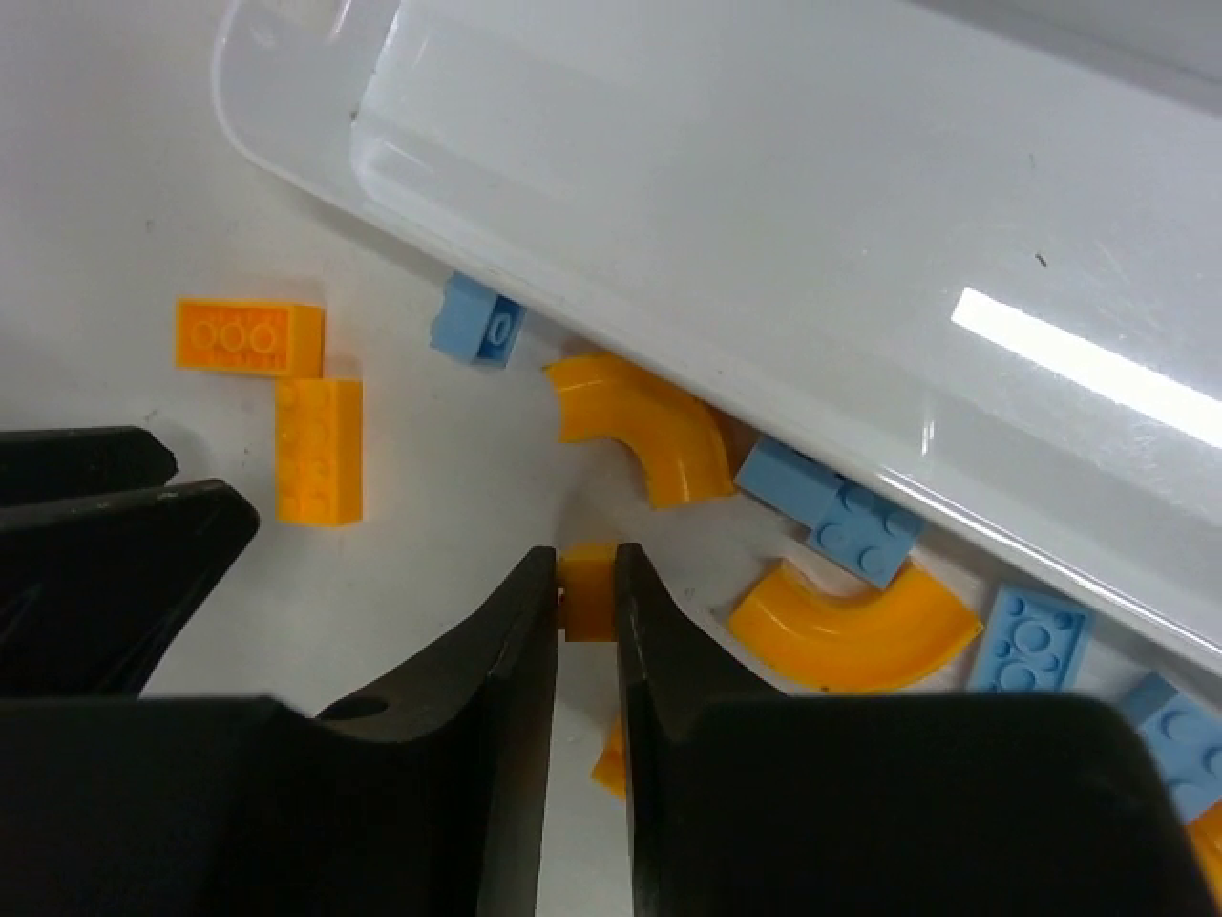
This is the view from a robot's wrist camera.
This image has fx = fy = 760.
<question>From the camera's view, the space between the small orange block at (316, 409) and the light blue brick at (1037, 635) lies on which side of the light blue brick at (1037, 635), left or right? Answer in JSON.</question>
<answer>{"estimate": "left"}</answer>
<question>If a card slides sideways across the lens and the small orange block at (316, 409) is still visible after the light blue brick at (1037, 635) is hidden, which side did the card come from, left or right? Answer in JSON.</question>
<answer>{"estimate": "right"}</answer>
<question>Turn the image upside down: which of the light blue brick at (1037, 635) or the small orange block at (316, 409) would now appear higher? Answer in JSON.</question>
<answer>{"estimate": "the light blue brick"}</answer>
